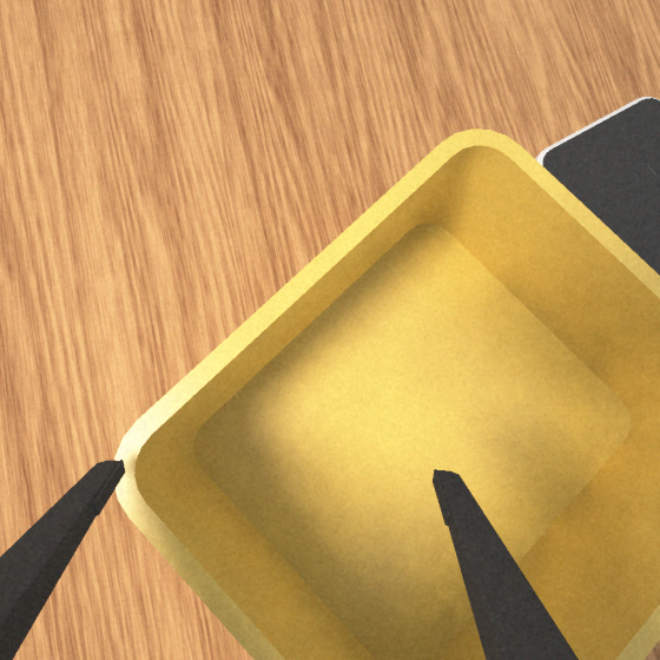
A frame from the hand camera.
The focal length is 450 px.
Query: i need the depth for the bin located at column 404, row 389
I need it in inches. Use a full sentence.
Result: The bin located at column 404, row 389 sits 7.5 in from the camera.
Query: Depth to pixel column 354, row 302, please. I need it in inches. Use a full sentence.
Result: Pixel column 354, row 302 is at a depth of 7.7 in.
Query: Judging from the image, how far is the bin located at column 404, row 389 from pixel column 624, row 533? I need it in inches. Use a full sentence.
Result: The Euclidean distance from the bin located at column 404, row 389 to pixel column 624, row 533 measures 3.5 in.
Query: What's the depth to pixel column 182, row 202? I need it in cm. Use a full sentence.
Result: Along the camera's viewing axis, pixel column 182, row 202 is 20.3 cm out.
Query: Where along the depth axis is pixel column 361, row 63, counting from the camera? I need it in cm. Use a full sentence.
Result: The range from the camera to pixel column 361, row 63 is 21.8 cm.
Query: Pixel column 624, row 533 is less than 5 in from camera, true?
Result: no
